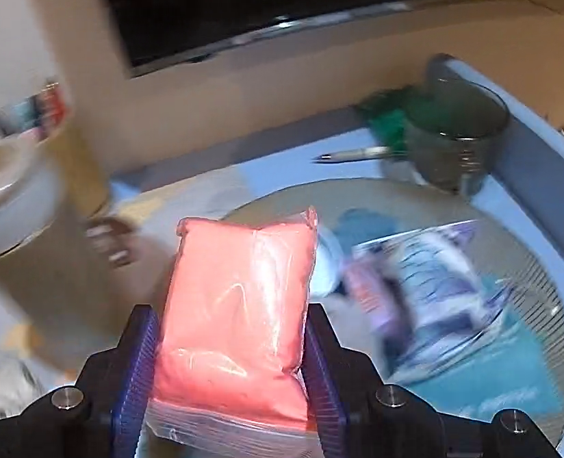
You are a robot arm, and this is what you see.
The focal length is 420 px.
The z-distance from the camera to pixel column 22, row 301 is 198 mm.
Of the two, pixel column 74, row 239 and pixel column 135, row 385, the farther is pixel column 74, row 239.
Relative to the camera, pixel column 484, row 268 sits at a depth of 284 mm.
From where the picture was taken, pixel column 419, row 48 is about 490 mm away.
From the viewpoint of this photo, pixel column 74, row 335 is 228 mm away.
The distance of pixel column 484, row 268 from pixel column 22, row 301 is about 302 mm.
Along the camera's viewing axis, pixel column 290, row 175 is 446 mm out.
